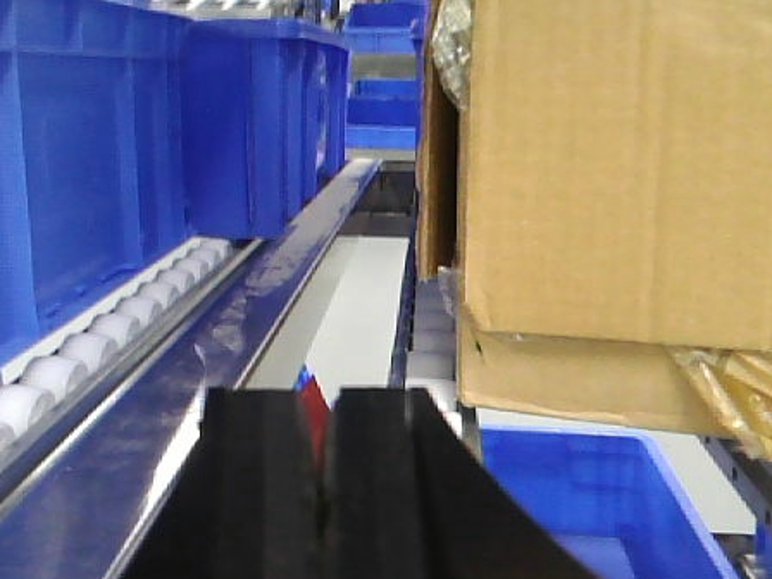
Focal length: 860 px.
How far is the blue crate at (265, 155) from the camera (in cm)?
67.1
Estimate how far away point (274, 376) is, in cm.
37.7
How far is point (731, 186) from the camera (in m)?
0.307
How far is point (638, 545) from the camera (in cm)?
104.3
